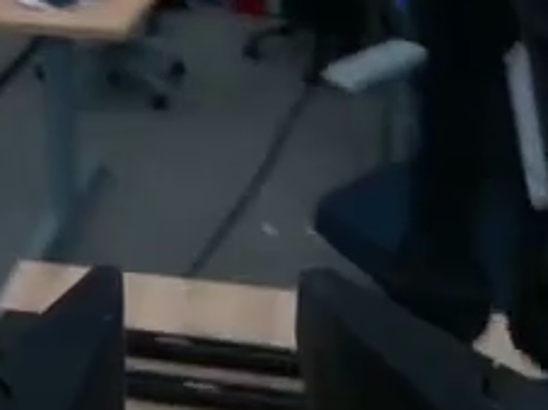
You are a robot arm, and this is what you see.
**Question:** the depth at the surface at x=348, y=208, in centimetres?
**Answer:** 170.0

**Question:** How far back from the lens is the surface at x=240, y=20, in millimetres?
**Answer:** 4588

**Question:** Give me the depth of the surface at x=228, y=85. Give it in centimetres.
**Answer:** 371.4

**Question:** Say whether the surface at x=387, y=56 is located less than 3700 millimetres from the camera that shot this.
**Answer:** yes

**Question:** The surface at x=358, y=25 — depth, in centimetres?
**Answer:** 369.1

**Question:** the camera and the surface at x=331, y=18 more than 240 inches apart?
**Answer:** no

